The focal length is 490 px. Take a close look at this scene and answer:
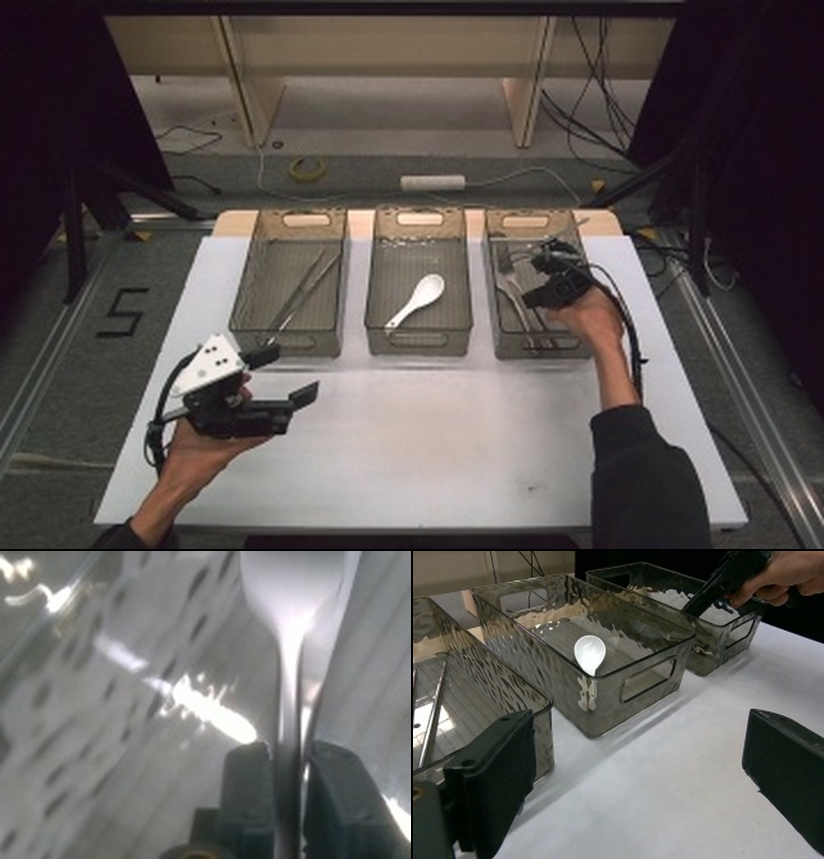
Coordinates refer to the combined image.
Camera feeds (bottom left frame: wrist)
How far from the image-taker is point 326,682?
0.529 feet

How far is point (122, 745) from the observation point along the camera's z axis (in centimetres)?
15.1

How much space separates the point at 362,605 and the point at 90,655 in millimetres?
102

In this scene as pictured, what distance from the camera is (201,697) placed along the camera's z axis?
0.162m

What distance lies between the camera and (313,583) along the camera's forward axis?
0.092 metres

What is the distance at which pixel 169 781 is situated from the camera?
0.509 ft

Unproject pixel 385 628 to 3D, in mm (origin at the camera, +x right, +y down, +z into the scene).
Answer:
(62, -26, 166)

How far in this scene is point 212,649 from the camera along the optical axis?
0.548 feet

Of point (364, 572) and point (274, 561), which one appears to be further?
point (364, 572)

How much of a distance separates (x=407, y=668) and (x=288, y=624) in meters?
0.087

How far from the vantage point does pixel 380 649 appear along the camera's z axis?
0.164 meters

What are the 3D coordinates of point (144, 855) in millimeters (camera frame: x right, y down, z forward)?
(-19, 47, 149)

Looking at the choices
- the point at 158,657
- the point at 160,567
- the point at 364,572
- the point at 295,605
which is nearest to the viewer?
the point at 295,605

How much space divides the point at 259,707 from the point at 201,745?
0.075 ft

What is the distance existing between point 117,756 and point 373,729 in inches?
3.25

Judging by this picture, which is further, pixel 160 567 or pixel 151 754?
pixel 151 754

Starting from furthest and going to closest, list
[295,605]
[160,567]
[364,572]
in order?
1. [364,572]
2. [160,567]
3. [295,605]

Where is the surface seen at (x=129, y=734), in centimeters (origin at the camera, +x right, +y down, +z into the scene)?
(-2.3, 0.9, 15.1)

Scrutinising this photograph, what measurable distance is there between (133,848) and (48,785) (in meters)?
0.039

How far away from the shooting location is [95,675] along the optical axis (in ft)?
0.383

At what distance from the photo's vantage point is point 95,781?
0.147 m

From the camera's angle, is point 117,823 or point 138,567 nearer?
point 138,567
